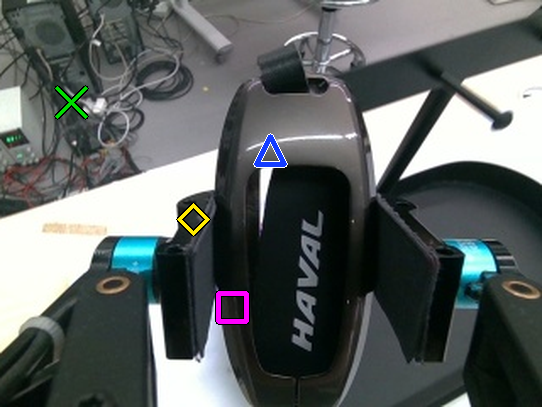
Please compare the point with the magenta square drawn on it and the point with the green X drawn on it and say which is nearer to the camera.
The point with the magenta square drawn on it.
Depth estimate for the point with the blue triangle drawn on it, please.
75 mm.
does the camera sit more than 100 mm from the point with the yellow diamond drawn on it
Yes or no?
No.
